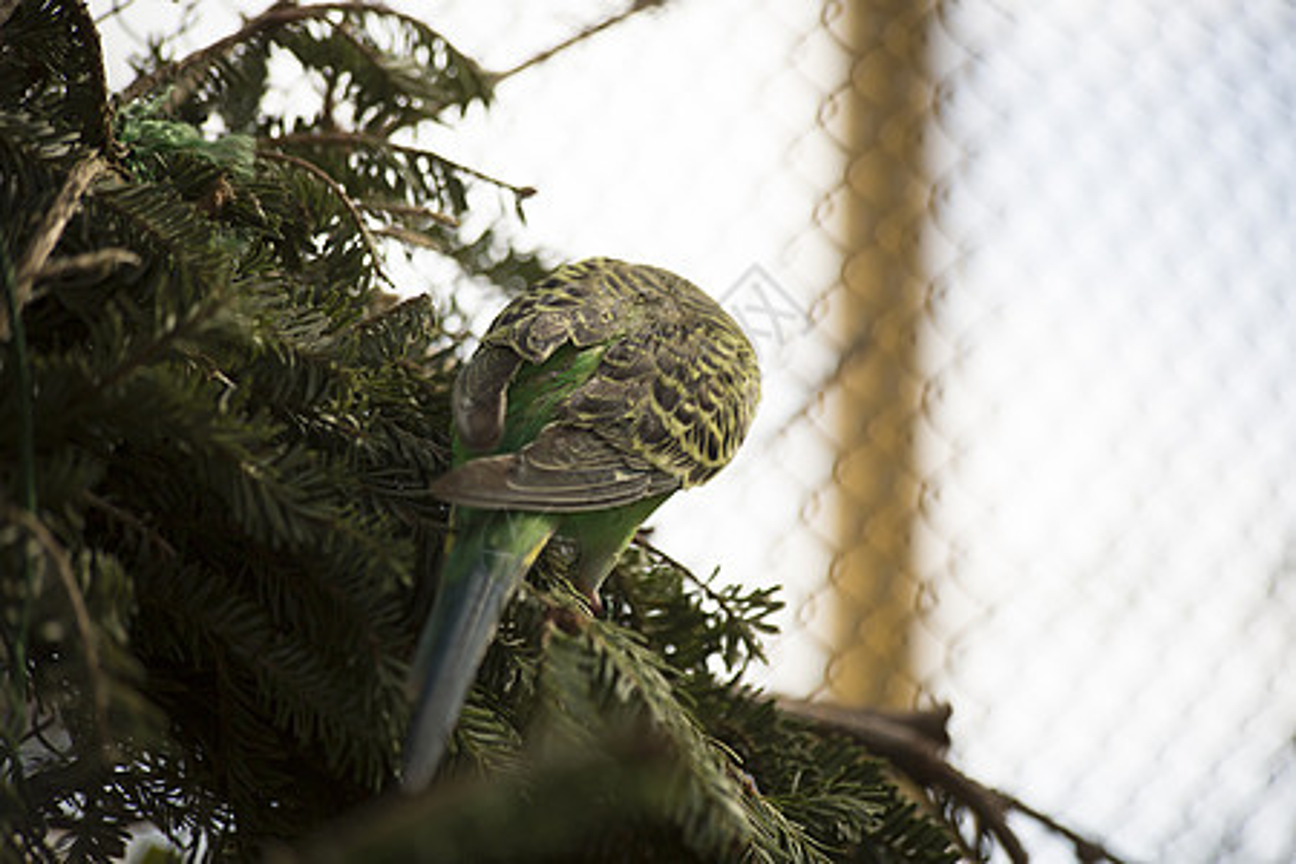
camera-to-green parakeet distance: 0.524 m
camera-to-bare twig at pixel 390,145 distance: 0.559 m
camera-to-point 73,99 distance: 0.473 m
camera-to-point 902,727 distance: 0.629 m
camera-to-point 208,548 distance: 0.446 m
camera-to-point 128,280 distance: 0.443 m
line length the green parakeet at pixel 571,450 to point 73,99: 0.149 m
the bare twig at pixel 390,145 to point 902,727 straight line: 0.236 m
